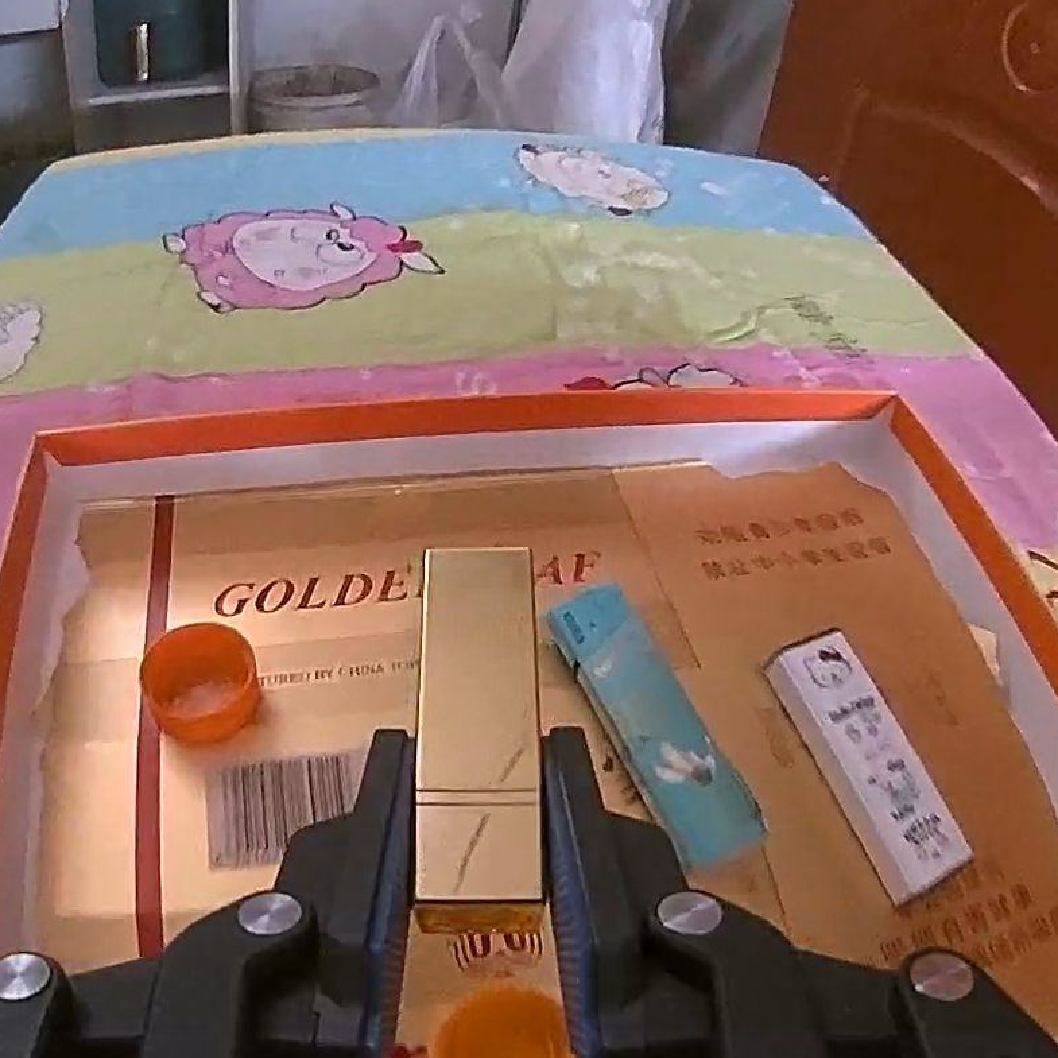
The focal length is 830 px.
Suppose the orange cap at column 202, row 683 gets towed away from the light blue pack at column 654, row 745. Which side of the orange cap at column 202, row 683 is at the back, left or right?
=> right
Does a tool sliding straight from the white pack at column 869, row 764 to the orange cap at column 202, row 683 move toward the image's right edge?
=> no
